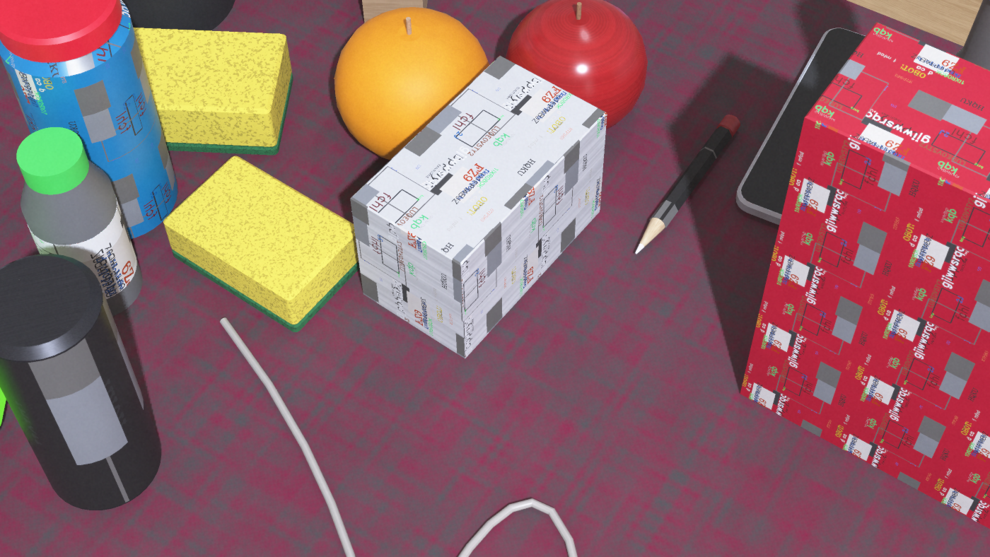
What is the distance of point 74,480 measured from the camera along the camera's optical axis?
0.664 meters

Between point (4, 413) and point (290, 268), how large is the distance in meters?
0.155

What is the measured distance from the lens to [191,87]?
2.627 feet

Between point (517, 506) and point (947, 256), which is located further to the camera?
point (517, 506)

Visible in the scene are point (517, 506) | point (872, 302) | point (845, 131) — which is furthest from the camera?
point (517, 506)

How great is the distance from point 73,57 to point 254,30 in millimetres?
213

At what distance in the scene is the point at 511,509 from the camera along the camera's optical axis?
2.250 ft

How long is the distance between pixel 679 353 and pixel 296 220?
8.01 inches

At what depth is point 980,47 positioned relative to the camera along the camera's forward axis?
59.5cm

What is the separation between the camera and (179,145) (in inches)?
32.17

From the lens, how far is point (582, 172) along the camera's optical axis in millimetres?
743

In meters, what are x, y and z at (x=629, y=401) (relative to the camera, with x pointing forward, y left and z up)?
(0.723, -0.065, -0.060)

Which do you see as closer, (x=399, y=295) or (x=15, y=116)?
(x=399, y=295)

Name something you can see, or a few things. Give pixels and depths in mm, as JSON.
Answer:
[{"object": "bottle", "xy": [77, 212], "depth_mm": 694}]

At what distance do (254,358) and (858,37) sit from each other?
39.2 centimetres

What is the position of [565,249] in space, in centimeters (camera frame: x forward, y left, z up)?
(77.8, -3.7, 1.5)

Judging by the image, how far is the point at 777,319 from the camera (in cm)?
66.4

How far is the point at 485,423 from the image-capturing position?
28.23 inches
